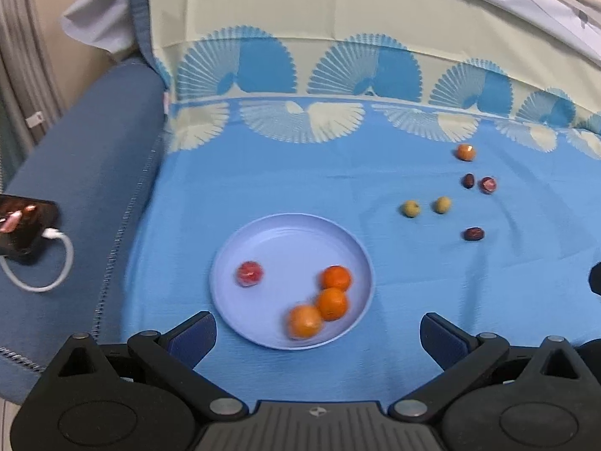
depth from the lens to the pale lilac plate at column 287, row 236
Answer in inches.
Estimated at 17.1 in.
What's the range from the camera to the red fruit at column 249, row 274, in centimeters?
The depth is 37.4 cm.
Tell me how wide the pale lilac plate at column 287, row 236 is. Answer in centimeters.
Approximately 19.8 cm.
